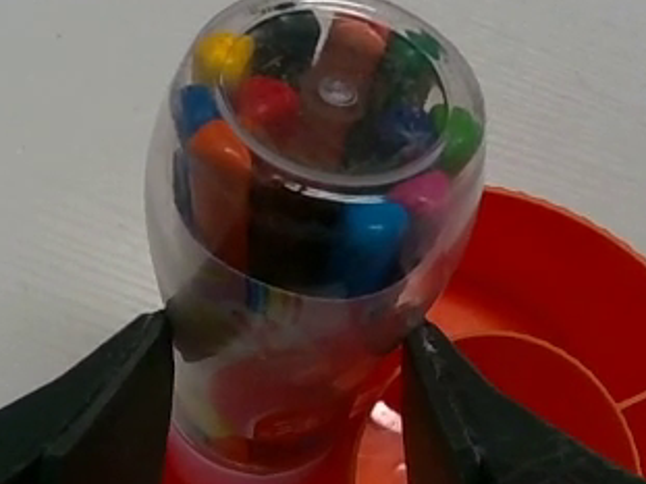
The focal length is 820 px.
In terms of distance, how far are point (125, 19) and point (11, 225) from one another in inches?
3.62

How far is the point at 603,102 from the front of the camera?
0.333 metres

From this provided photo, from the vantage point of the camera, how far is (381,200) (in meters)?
0.114

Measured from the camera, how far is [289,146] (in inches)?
4.54

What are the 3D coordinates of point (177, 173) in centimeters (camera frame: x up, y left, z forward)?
(1.0, 2.1, 12.0)

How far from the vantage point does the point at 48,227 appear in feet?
0.952

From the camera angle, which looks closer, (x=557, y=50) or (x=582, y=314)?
(x=582, y=314)

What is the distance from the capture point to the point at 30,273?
0.285 m

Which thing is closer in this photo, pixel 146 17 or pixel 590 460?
pixel 590 460

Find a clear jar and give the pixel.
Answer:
[314,196]

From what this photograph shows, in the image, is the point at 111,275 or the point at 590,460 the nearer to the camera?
the point at 590,460

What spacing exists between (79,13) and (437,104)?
232 millimetres

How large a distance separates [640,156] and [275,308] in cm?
24.9

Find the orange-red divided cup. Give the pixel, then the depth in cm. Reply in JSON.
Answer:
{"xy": [644, 341], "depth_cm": 20.2}

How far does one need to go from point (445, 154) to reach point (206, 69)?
0.038 metres

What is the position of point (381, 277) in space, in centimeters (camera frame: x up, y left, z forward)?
(-0.5, -0.9, 12.1)

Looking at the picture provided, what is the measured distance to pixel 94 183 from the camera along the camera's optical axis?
297 millimetres

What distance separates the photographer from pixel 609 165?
325mm

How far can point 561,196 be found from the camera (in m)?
0.318
